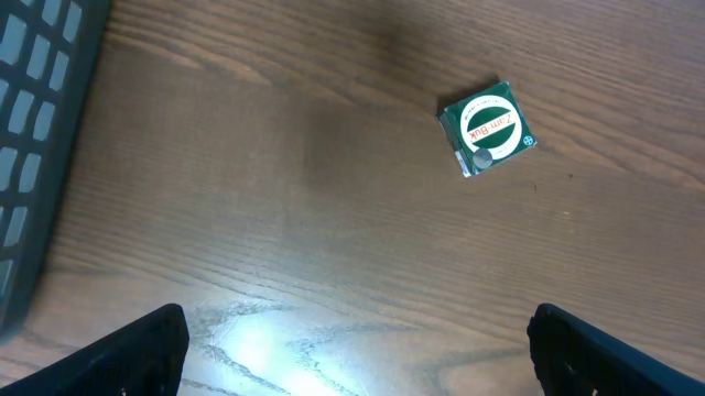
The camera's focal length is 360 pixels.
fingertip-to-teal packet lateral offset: Right: 109mm.
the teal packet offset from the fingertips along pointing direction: 233mm.
